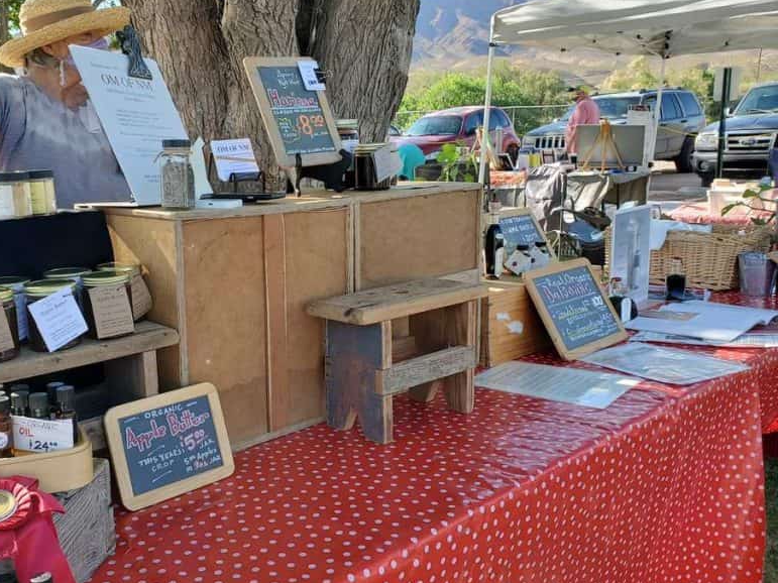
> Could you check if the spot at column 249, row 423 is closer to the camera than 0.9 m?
No
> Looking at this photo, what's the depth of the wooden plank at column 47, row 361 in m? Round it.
1.7
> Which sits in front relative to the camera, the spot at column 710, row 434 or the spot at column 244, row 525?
spot at column 244, row 525
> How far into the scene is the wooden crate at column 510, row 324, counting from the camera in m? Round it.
2.4
